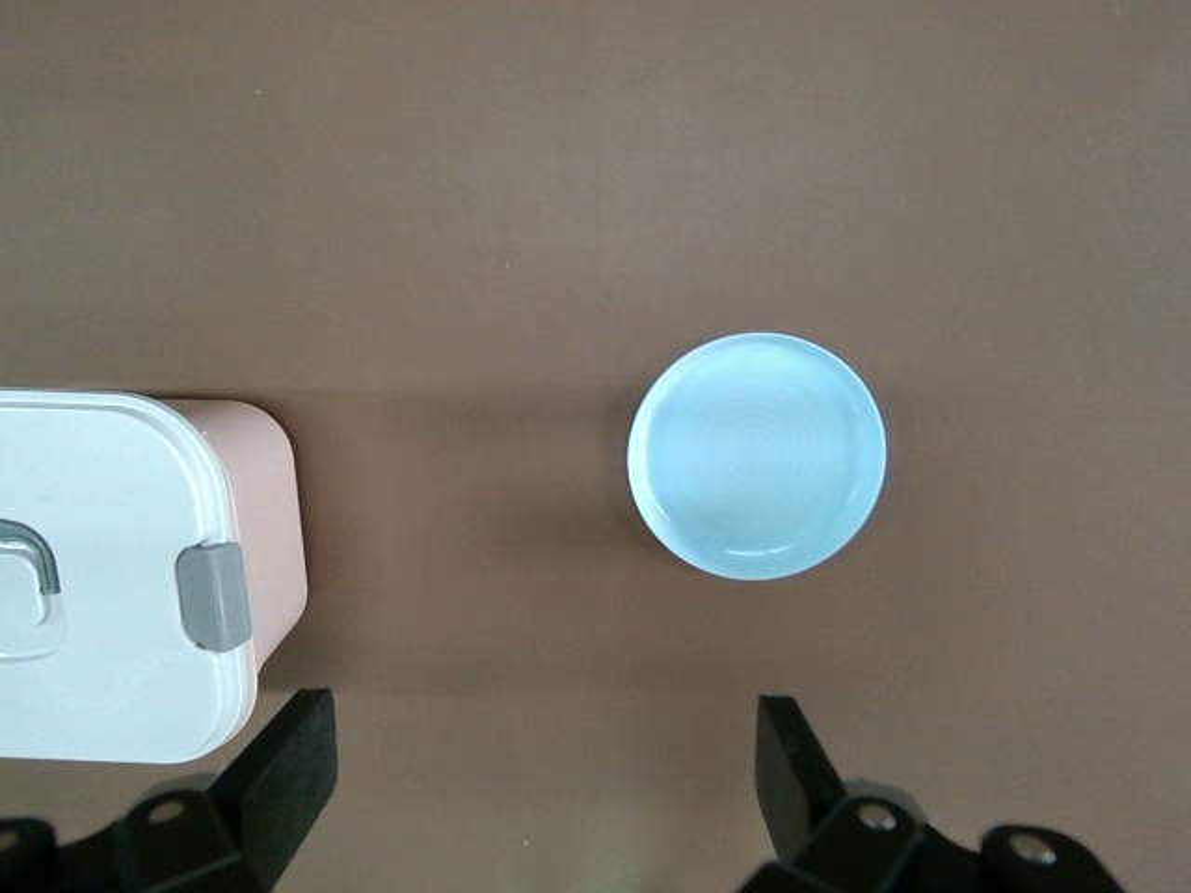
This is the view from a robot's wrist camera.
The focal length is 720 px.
i wonder if the pale blue plate at (758, 432) is wider than 40 centimetres
Yes or no?

no

depth from camera for the pale blue plate at (758, 432)
(Unit: cm) A rough figure will do.

53 centimetres

